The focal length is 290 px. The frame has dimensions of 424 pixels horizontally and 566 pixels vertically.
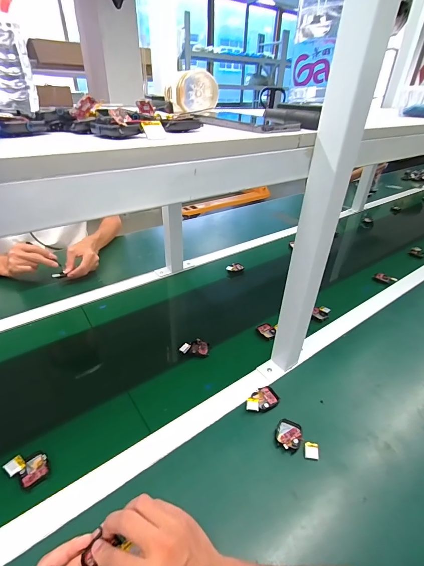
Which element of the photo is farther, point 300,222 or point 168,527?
point 300,222

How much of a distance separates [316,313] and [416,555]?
0.433 meters

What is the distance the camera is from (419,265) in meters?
0.897

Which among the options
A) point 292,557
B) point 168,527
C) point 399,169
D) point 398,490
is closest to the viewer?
point 168,527

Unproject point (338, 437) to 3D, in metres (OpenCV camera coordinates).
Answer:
(0.197, 0.240, 0.455)

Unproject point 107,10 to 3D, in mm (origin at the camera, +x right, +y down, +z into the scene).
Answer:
(-679, -1770, 1894)

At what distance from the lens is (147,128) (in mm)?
277

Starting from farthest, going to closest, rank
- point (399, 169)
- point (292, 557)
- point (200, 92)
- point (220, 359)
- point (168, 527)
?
point (399, 169) → point (220, 359) → point (200, 92) → point (292, 557) → point (168, 527)

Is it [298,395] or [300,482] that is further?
[298,395]

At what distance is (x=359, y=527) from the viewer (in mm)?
374

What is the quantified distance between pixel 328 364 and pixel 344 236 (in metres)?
0.924

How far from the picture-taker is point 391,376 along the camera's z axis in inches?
22.03

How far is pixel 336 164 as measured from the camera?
1.163 ft

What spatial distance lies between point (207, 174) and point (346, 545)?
47.1 centimetres

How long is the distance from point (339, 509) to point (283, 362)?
22.6 centimetres

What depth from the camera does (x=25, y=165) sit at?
0.686 feet

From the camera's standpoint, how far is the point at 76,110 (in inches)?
11.49

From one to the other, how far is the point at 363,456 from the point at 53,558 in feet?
1.352

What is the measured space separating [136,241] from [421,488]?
91.2 cm

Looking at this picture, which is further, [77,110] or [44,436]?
[44,436]

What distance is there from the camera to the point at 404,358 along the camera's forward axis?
595 mm

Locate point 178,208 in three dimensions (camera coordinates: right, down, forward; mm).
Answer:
(-86, -191, 750)

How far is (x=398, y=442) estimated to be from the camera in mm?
457
